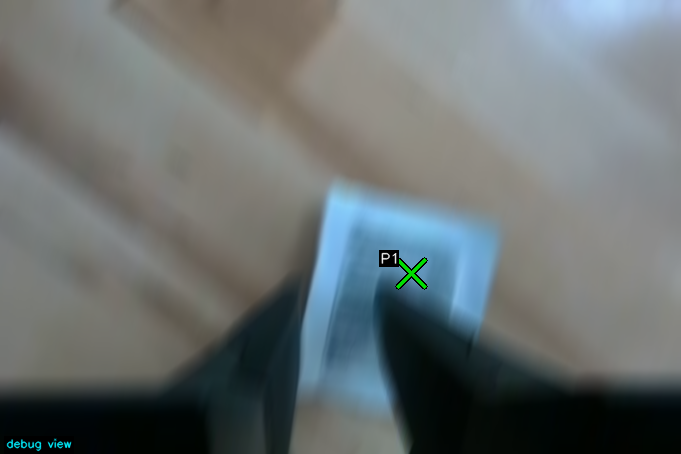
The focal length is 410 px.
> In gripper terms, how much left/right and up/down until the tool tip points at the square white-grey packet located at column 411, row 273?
right 0.8 in and up 0.1 in
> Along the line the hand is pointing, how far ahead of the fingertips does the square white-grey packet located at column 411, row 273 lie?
approximately 0.3 in
